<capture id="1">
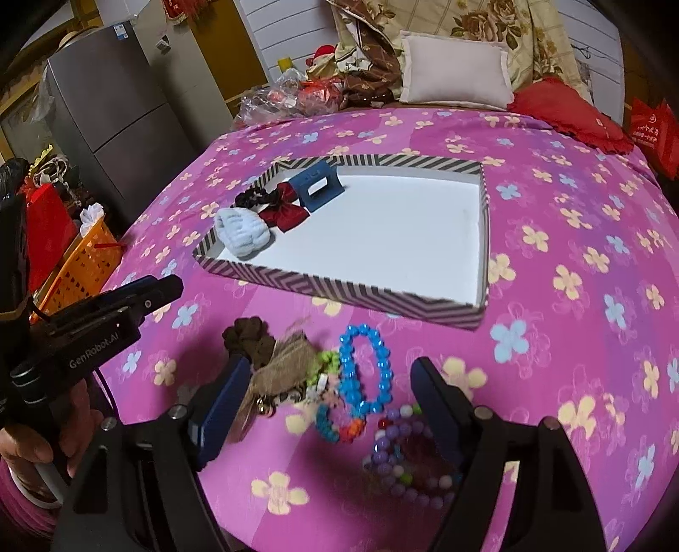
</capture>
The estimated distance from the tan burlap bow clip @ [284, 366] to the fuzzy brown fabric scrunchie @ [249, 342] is 5.7 cm.
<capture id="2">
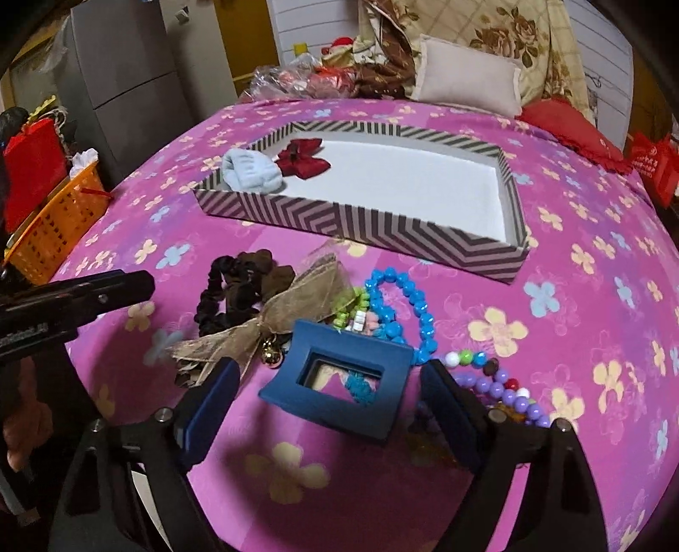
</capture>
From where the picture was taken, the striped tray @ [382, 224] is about 18.3 cm away.
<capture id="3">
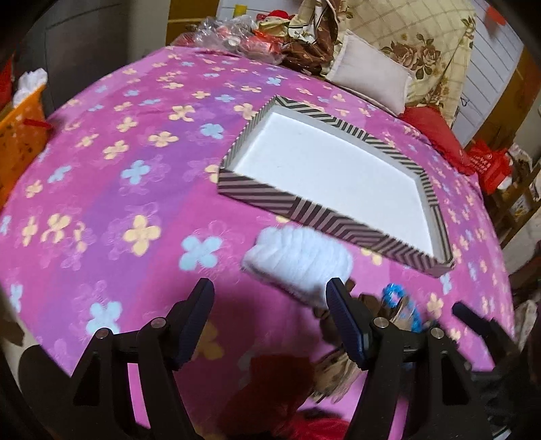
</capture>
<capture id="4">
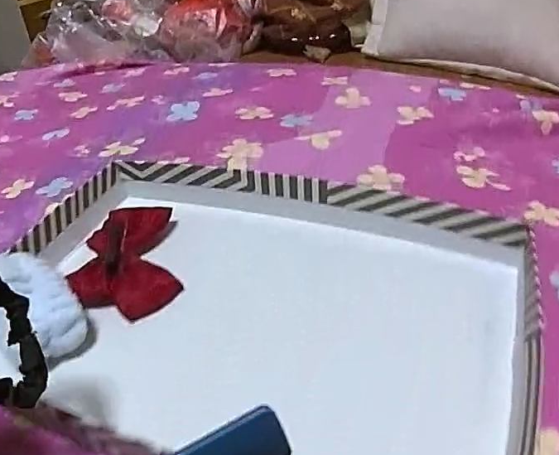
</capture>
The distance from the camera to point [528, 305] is 26.9 cm.
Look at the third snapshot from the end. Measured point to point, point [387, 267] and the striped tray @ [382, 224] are 3.1 cm apart.
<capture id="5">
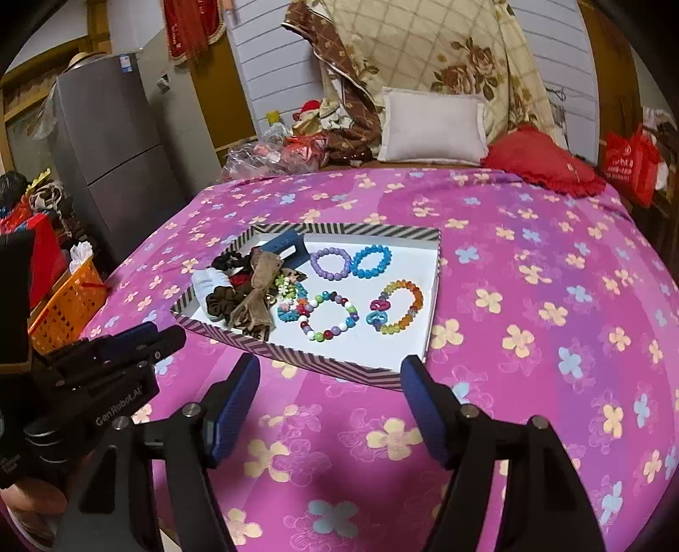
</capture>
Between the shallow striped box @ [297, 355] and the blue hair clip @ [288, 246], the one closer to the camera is the shallow striped box.
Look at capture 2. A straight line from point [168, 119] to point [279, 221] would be 139.7 cm long.
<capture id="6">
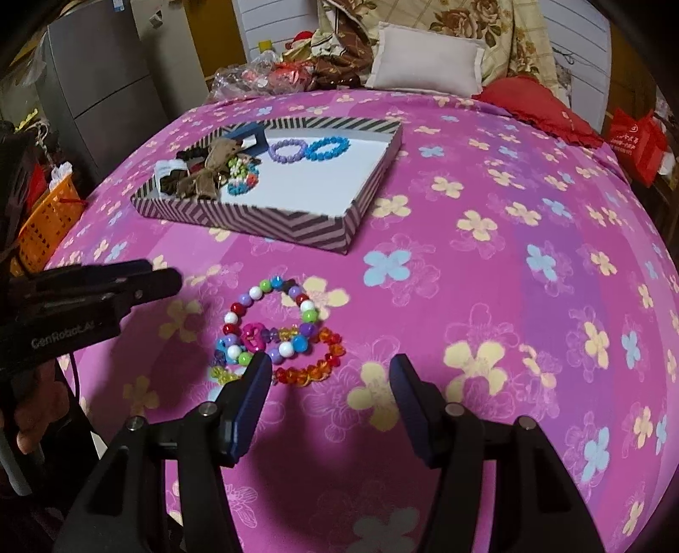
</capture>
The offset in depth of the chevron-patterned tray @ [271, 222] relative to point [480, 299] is 3.9 cm.
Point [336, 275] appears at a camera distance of 19.2 cm.
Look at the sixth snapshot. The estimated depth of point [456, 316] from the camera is 15.8 cm.
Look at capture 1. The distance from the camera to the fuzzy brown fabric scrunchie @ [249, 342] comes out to 22.1 cm.
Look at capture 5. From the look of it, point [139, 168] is 102.9 cm from the camera.
